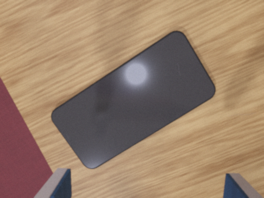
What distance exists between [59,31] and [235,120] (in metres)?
0.188

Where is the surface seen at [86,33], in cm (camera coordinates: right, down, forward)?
(-4.3, -6.1, 18.4)

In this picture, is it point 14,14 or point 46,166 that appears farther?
point 46,166

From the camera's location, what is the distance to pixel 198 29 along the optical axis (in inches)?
7.14

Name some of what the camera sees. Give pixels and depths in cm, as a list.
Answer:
- phone (134,100): 18.5 cm

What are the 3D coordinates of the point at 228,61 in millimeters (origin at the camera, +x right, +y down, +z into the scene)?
(90, -35, 185)

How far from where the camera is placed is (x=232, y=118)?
0.635 ft

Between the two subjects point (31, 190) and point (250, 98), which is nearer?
point (250, 98)

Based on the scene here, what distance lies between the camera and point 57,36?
0.608 ft

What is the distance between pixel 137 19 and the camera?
0.181 metres

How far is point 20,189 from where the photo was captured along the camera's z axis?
0.211 meters

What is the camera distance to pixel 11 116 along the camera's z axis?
0.199m

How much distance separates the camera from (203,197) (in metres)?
0.207

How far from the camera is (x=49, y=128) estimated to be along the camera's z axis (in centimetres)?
20.0

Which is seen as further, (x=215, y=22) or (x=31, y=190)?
(x=31, y=190)

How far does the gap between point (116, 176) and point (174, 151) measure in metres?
0.064

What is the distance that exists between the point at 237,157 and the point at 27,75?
0.221m

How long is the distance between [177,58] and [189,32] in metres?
0.028
